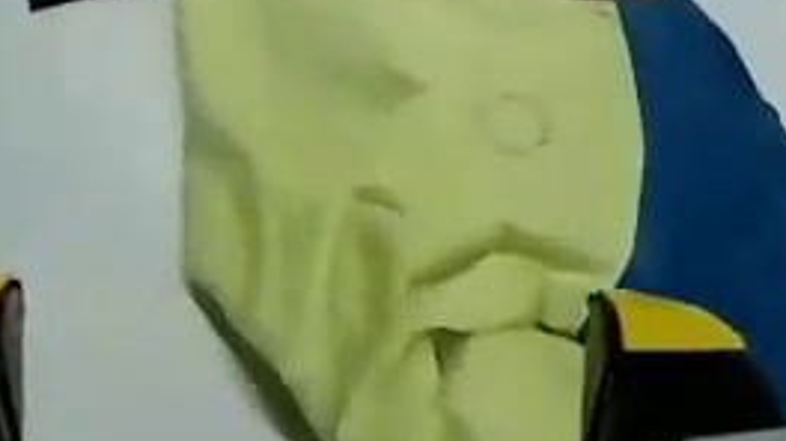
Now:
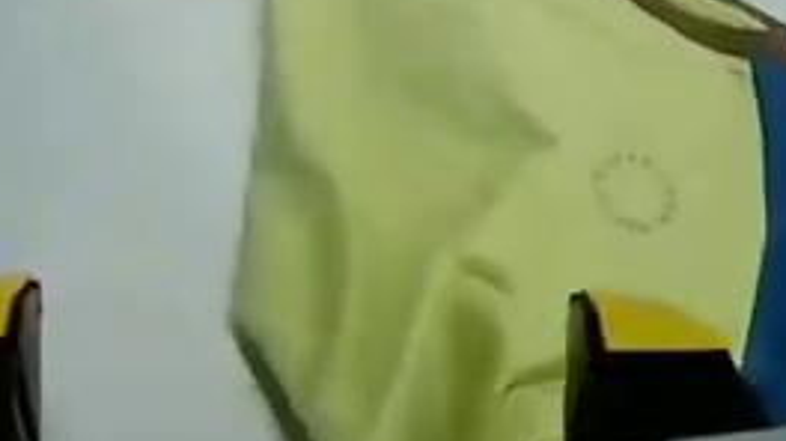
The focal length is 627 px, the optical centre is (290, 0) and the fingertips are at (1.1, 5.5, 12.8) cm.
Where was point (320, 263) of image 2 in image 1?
[242, 215]
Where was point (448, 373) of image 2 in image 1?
[360, 283]
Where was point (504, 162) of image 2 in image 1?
[394, 116]
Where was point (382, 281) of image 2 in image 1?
[294, 219]
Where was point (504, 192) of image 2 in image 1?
[392, 137]
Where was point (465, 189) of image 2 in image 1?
[360, 141]
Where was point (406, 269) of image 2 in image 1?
[314, 207]
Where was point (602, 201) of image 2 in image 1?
[485, 134]
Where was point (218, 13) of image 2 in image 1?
[141, 41]
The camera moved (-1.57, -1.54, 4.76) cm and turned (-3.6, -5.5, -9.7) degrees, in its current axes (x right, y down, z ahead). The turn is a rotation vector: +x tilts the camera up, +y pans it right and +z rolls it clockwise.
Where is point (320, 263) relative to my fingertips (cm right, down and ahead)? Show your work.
Match in image 1: (242, 215)
Lens distortion: large, but it has little effect on this depth
Corrected for the turn = (242, 215) rotated by (3.6, 5.5, 9.7) degrees = (271, 165)
Disparity in y = 165 - 263 = -98 px
Pixels from centre = 165 - 0 = 165 px
Depth = (focal length · move down - pixels from centre · move ahead) / disparity = (627 · (-1.54) - 165 · 4.76) / (-98) = (-965.58 - 785.4) / (-98) = -1750.98 / (-98) = 17.9 cm
Right of the camera ≈ 0.9 cm
Down from the camera ≈ 8.0 cm
Offset = (right, down, depth) - fingertips = (0.9, 8.0, 17.9) - (1.1, 5.5, 12.8) = (-0.2, 2.5, 5.1) cm
Is that point where the fingertips would close? no
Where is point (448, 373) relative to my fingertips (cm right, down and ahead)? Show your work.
Match in image 1: (360, 283)
Lens distortion: too large to triangulate
Depth by eye ≈ 13.5 cm
Right of the camera ≈ 4.0 cm
Down from the camera ≈ 9.5 cm
Offset = (right, down, depth) - fingertips = (4.0, 9.5, 13.5) - (1.1, 5.5, 12.8) = (2.9, 4.0, 0.7) cm
Is that point where the fingertips would close? no
